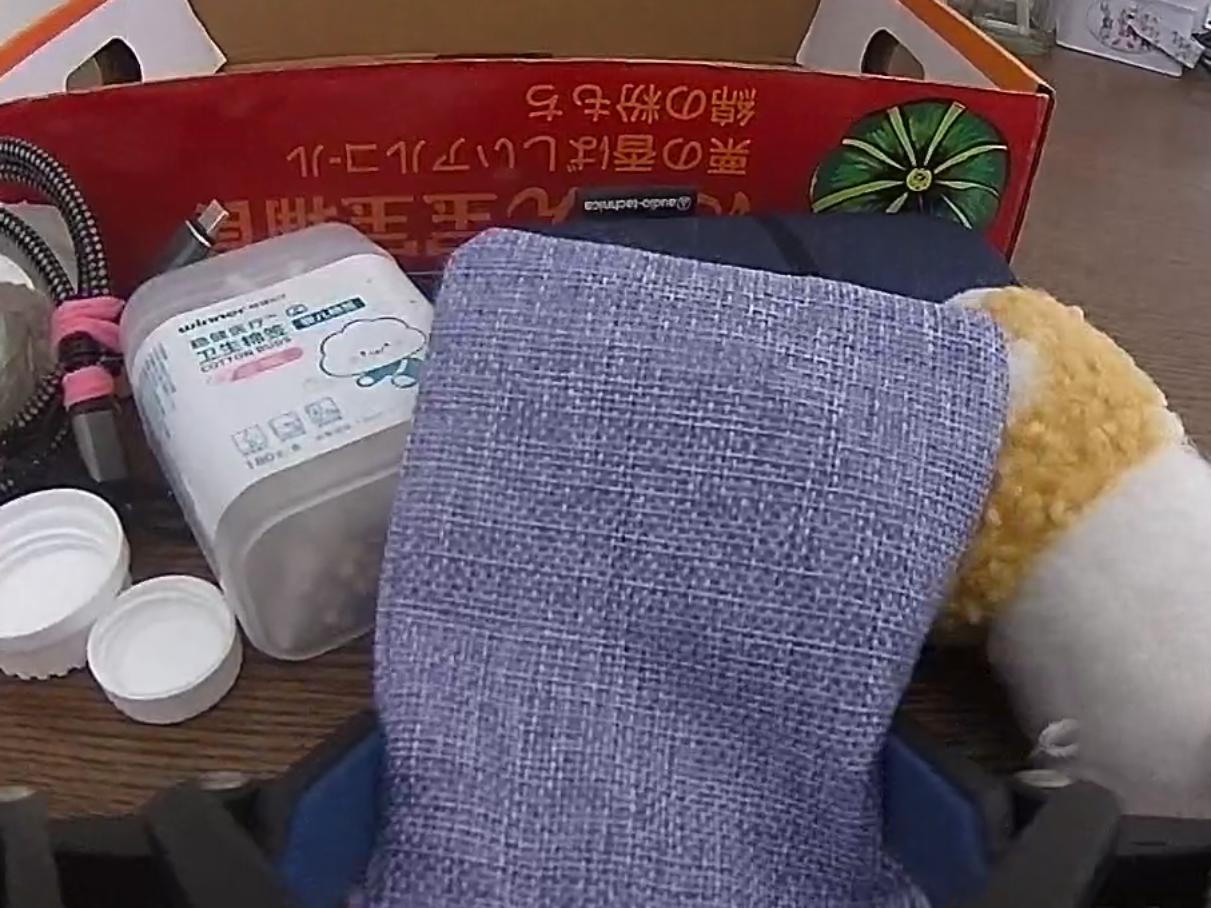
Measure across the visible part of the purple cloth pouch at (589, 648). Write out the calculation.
True size ≈ 7.9 cm
Edges: (380, 618), (900, 693)
Size in pixels = √((900 - 380)² + (693 - 618)²) = 525 px
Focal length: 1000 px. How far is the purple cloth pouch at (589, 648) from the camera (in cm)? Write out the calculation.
Depth = focal length × true size / size in pixels = 1000 × 7.9 / 525 = 15.0 cm
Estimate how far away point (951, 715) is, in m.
0.180
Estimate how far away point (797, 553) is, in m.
0.147
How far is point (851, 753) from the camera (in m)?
0.141
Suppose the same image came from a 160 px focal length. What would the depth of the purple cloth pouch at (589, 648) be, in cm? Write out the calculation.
Depth = focal length × true size / size in pixels = 160 × 7.9 / 525 = 2.4 cm
